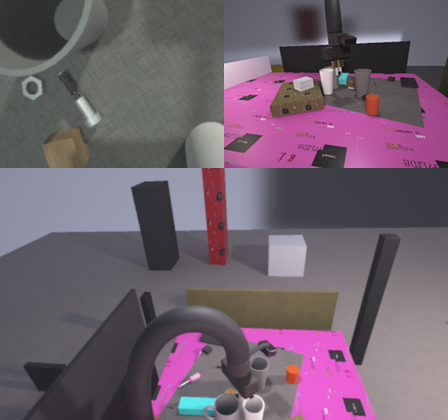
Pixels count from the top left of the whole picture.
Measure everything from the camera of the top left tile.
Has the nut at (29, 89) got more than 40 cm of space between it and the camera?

Nope.

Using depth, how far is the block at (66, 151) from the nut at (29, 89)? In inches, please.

Just about 2.7 in.

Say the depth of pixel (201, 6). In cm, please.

Around 20.8 cm.

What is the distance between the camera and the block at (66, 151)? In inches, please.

Its depth is about 8.4 in.

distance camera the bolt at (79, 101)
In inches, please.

Somewhere near 8.7 in.

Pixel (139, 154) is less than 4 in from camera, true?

Nope.

